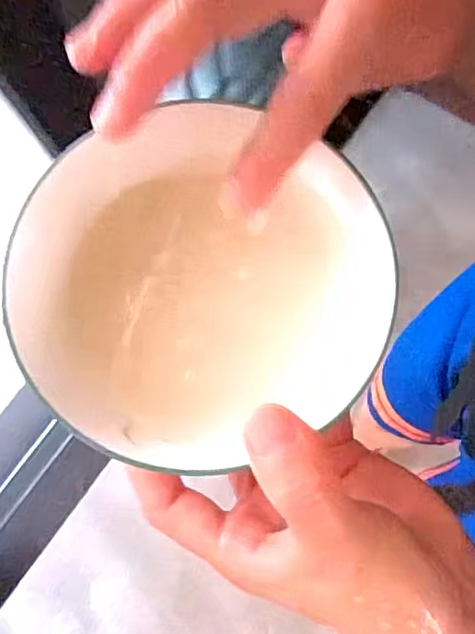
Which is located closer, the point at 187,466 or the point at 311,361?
the point at 187,466

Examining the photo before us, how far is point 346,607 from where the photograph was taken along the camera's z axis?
0.17 metres

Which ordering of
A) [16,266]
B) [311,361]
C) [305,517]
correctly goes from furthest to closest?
[311,361] > [16,266] > [305,517]

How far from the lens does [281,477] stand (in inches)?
6.40

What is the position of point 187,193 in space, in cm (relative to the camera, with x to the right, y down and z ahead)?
(-1.9, -5.1, 23.0)

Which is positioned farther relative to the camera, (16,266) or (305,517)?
(16,266)

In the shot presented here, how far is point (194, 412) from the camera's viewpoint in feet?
0.68

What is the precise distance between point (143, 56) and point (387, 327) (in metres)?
0.12

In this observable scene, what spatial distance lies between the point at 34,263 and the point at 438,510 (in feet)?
0.58

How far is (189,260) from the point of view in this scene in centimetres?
22.5

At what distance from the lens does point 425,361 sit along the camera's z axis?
0.59 metres

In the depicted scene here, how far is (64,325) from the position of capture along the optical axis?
0.20m

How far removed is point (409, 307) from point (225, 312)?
120.6 cm

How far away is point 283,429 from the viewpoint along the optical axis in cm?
16.6

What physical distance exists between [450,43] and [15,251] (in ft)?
0.53

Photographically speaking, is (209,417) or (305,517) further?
(209,417)

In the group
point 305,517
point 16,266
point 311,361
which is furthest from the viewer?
point 311,361

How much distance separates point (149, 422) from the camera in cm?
20.1

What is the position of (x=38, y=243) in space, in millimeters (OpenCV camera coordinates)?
(-68, -25, 198)

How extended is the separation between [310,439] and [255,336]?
0.210ft

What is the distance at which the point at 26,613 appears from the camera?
1.15 m

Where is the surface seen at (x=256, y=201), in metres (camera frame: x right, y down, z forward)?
(0.007, -0.040, 0.191)

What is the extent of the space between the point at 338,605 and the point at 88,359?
0.12m
